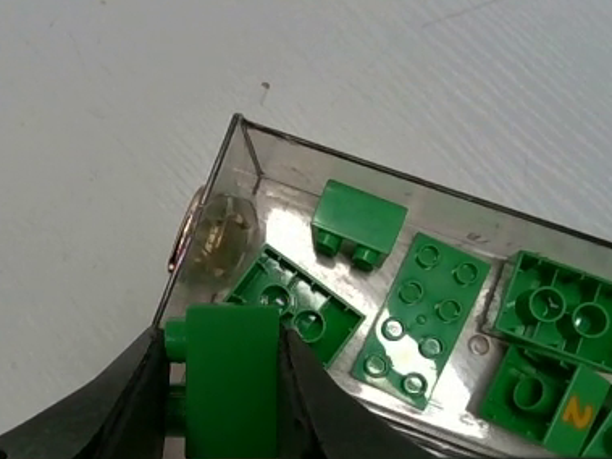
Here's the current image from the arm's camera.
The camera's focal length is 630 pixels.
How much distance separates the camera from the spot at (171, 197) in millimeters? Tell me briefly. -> 276 mm or so.
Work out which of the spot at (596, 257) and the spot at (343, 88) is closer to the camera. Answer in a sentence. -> The spot at (596, 257) is nearer.
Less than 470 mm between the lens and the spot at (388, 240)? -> yes
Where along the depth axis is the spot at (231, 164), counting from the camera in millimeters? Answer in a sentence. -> The spot at (231, 164) sits about 219 mm away.
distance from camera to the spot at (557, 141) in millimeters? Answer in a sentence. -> It's 276 mm away.
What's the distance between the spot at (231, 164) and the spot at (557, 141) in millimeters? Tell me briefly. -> roughly 143 mm
